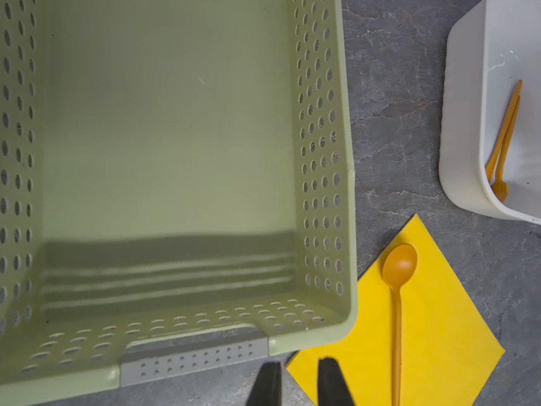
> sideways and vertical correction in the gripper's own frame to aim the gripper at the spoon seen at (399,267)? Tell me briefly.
Move the gripper 11.0cm right and 11.4cm down.
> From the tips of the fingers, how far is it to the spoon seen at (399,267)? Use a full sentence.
Right now, the spoon seen at (399,267) is 25.2cm from the gripper tips.
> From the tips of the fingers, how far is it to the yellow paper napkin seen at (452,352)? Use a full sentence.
Right now, the yellow paper napkin is 33.3cm from the gripper tips.
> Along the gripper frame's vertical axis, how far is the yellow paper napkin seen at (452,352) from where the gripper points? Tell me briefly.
Move the gripper 21.3cm down.
